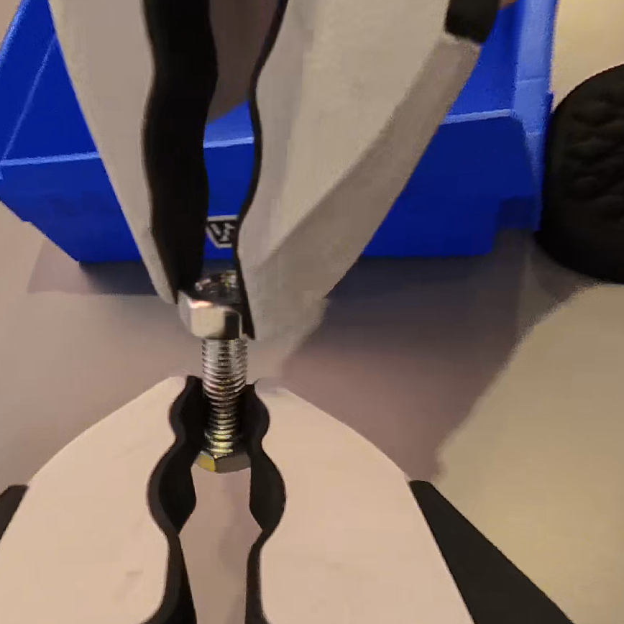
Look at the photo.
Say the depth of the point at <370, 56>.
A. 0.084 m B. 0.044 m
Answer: A
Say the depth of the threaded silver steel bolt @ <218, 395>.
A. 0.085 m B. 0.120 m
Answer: B
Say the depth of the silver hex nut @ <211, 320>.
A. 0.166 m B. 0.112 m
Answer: B
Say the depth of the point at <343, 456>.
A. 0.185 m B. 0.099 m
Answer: B
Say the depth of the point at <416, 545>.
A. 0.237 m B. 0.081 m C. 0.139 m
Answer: B
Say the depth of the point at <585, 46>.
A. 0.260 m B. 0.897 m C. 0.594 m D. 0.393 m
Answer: D
